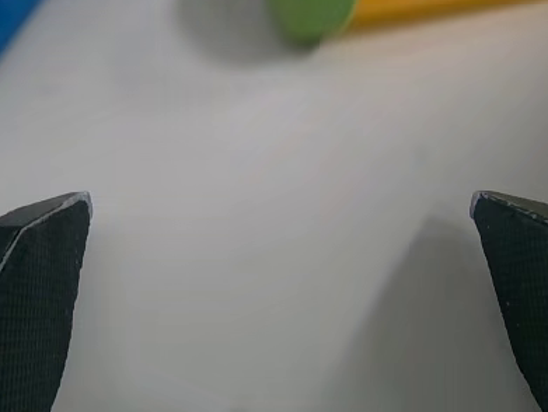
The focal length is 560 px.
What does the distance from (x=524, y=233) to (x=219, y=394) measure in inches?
2.12

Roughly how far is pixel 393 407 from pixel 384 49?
3.12 inches

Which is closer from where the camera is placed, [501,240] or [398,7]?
[501,240]

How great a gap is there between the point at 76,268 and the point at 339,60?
0.076 metres

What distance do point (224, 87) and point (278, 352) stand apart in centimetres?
6.0

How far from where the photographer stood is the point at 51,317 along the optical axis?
7.9 cm

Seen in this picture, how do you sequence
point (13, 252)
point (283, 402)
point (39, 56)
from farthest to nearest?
point (39, 56), point (283, 402), point (13, 252)

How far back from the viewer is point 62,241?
84 mm

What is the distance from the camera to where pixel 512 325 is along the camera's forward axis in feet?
0.297

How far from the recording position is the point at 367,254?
0.348ft

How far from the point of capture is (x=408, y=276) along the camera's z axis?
0.343ft

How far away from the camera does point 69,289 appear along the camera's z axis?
0.086 meters

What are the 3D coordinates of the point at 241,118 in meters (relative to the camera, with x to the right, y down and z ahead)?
(-0.007, -0.019, 0.120)

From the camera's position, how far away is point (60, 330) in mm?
83

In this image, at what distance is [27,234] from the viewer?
7.2cm

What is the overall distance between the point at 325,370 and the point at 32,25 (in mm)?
106

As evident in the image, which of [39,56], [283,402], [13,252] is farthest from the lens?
[39,56]

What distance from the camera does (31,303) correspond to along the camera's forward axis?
7.3 centimetres

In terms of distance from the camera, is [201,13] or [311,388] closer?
[311,388]

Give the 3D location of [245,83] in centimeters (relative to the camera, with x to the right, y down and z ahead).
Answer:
(-0.6, -2.8, 12.4)

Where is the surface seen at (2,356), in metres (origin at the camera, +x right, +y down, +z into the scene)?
(-0.032, 0.018, 0.065)

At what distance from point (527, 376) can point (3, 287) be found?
0.075m

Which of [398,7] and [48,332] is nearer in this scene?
[48,332]
